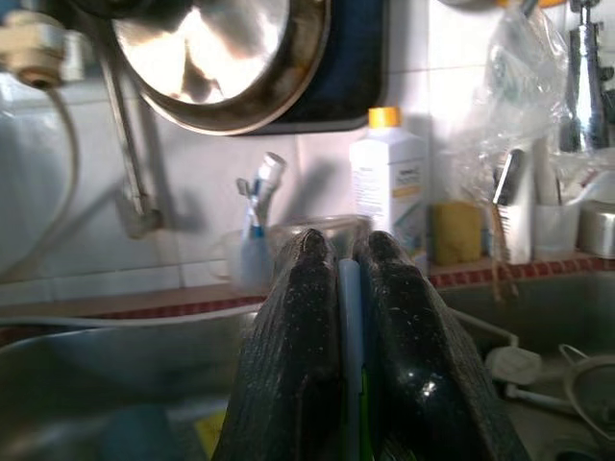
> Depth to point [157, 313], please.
about 50.4 centimetres
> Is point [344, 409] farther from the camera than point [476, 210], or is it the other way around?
point [476, 210]
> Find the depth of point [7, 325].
about 50.0 centimetres
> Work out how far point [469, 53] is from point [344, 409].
about 58.2 centimetres
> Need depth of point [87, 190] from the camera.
about 53.6 centimetres
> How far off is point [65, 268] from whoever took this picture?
about 55.9 centimetres
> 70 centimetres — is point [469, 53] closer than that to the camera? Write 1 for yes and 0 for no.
1
